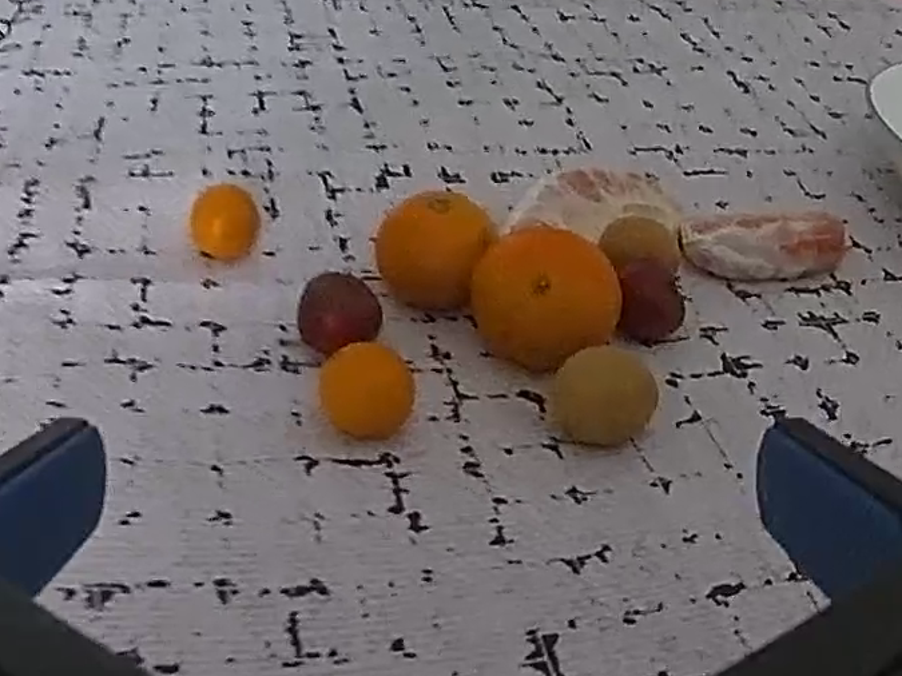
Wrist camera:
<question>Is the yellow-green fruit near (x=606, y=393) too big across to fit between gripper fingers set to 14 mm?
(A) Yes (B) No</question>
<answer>A</answer>
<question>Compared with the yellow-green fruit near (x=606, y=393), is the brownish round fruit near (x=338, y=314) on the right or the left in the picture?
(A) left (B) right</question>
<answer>A</answer>
